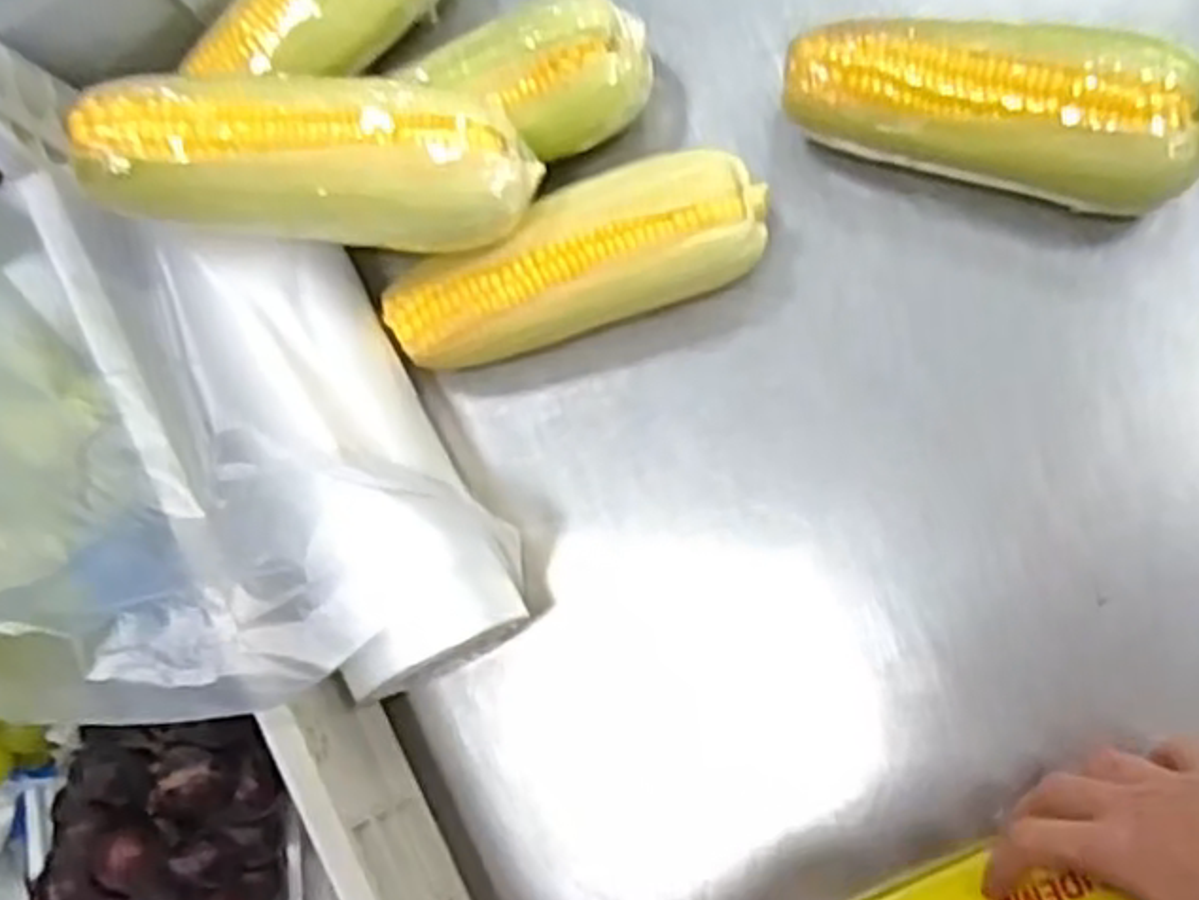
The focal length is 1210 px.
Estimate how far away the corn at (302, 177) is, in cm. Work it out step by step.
Endpoints: (63, 126), (542, 183)
True size ~ 19.8 cm
Size in the image = sqrt((542 - 63)**2 + (183 - 126)**2) = 482 px
Depth = focal length * true size / size in the image = 1210 * 19.8 / 482 = 49.7 cm
